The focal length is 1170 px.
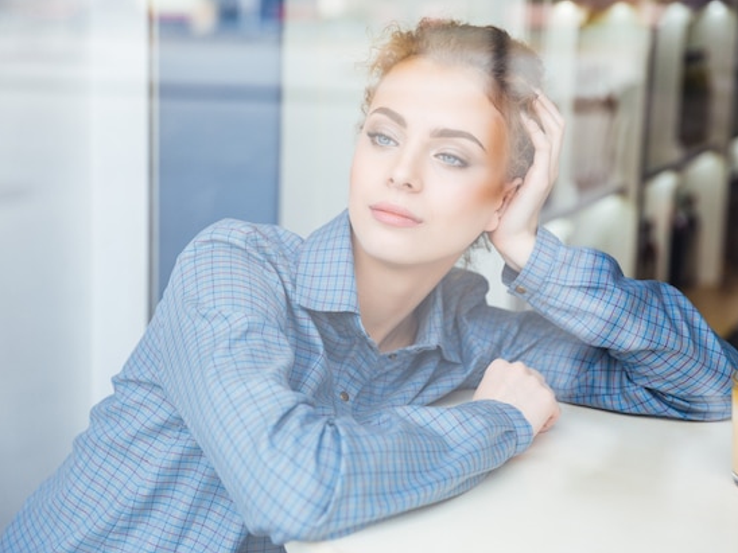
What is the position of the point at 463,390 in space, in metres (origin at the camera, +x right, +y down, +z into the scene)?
(0.11, 0.14, 1.40)

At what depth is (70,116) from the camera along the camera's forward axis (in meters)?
1.79

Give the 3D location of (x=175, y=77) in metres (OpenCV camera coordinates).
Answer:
(-0.31, -0.32, 1.88)

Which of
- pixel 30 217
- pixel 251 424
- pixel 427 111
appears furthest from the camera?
pixel 30 217

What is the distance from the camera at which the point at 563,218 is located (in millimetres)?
1935

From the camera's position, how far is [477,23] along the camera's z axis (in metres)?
1.47

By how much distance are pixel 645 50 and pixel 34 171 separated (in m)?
0.97

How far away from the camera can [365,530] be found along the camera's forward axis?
0.97m

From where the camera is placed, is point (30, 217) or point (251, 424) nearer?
point (251, 424)

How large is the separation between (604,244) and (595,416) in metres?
0.64

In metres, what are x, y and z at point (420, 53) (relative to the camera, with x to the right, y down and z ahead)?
(0.06, -0.26, 1.36)

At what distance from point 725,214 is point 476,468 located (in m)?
0.96

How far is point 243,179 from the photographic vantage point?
1.92 meters

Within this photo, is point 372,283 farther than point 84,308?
No

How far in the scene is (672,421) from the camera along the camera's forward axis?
134 centimetres

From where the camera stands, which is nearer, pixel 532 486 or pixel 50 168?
pixel 532 486

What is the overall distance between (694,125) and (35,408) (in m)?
1.11

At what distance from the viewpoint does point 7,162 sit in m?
1.65

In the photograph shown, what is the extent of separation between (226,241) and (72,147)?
70cm

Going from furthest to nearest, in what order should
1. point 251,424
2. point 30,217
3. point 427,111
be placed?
1. point 30,217
2. point 427,111
3. point 251,424

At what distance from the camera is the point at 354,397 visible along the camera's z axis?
1.32 meters

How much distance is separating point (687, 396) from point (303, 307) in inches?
17.8

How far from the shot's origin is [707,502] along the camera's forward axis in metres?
1.07
